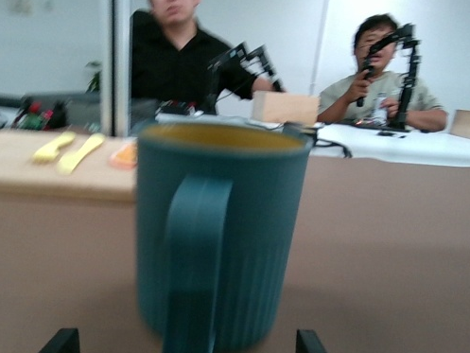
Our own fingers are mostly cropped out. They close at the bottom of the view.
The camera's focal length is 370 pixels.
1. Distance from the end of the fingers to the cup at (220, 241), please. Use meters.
I'd put it at 0.069 meters.
